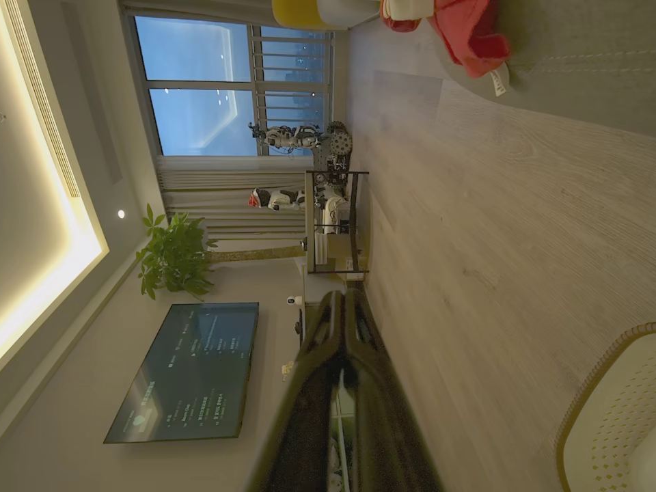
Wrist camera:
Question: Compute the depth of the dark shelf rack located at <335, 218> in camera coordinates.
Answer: The depth of the dark shelf rack located at <335, 218> is 3.18 meters.

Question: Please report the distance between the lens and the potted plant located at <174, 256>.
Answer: The estimated depth of the potted plant located at <174, 256> from the camera is 3.52 meters.

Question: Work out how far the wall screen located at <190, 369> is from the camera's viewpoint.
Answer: From the lens, the wall screen located at <190, 369> is about 2.62 meters away.

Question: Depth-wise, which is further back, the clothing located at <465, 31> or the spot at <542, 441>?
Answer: Between the clothing located at <465, 31> and the spot at <542, 441>, the object deeper in the scene is the spot at <542, 441>.

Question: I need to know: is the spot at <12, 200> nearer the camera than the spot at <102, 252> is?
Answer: yes

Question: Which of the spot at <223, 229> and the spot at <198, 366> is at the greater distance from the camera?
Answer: Out of the spot at <223, 229> and the spot at <198, 366>, the one further from the camera is the spot at <223, 229>.

